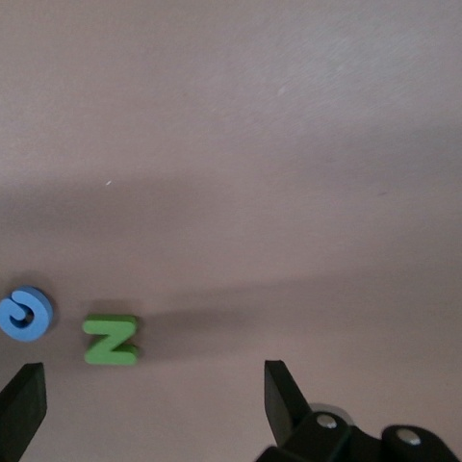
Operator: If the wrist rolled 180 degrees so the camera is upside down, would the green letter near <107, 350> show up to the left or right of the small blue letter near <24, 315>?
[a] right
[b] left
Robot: [b] left
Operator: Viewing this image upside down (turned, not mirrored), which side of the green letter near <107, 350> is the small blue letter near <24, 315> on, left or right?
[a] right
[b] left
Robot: [a] right
